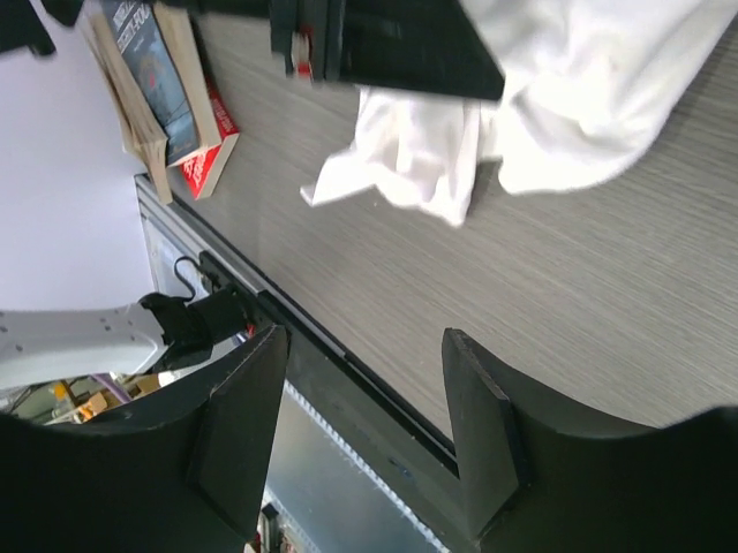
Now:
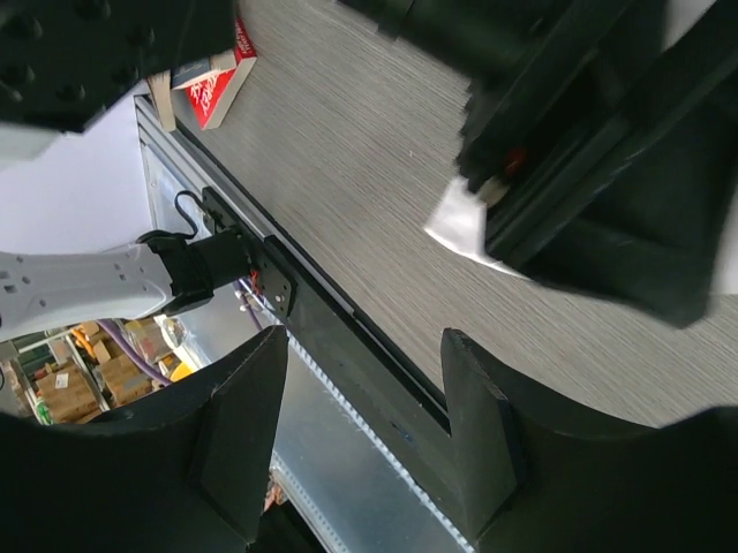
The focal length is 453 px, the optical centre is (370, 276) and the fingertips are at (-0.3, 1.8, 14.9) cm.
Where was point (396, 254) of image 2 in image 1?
[373, 294]
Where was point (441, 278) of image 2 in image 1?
[414, 311]
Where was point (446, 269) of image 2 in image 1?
[418, 302]
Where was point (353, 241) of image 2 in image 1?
[335, 286]
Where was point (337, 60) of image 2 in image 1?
[305, 130]
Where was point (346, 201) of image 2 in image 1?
[326, 250]
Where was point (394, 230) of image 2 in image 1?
[369, 273]
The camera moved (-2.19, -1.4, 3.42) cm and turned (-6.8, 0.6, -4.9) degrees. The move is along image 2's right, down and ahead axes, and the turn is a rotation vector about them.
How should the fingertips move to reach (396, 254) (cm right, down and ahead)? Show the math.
Match in image 1: (373, 294)
Lens distortion: small
Without the rotation = (373, 294) rotated by (6.8, -0.6, 4.9) degrees = (369, 240)
Parallax in x = 369 − 396 = -27 px
Pixels from centre = 369 − 370 = -1 px
Depth = (focal length × move right − pixels from centre × move ahead) ÷ parallax = (453 × (-2.19) − (-1) × 3.42) ÷ (-27) = (-992.07 − (-3.42)) ÷ (-27) = -988.65 ÷ (-27) = 36.6 cm
Right of the camera = (x − centre x) × depth ÷ focal length = (396 − 370) × 36.6 ÷ 453 = 2.1 cm
Down from the camera = (y − centre y) × depth ÷ focal length = (254 − 276) × 36.6 ÷ 453 = -1.8 cm
Offset = (right, down, depth) − fingertips = (2.1, -1.8, 36.6) − (-0.3, 1.8, 14.9) = (2.4, -3.6, 21.7) cm
Between the fingers? no
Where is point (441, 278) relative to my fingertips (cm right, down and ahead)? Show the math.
Match in image 1: (414, 311)
Lens distortion: small
Without the rotation = (414, 311) rotated by (6.8, -0.6, 4.9) degrees = (408, 261)
Parallax in x = 408 − 441 = -33 px
Pixels from centre = 408 − 370 = 38 px
Depth = (focal length × move right − pixels from centre × move ahead) ÷ parallax = (453 × (-2.19) − 38 × 3.42) ÷ (-33) = (-992.07 − 129.96) ÷ (-33) = -1122.03 ÷ (-33) = 34.0 cm
Right of the camera = (x − centre x) × depth ÷ focal length = (441 − 370) × 34.0 ÷ 453 = 5.3 cm
Down from the camera = (y − centre y) × depth ÷ focal length = (278 − 276) × 34.0 ÷ 453 = 0.2 cm
Offset = (right, down, depth) − fingertips = (5.3, 0.2, 34.0) − (-0.3, 1.8, 14.9) = (5.6, -1.6, 19.1) cm
Between the fingers? no
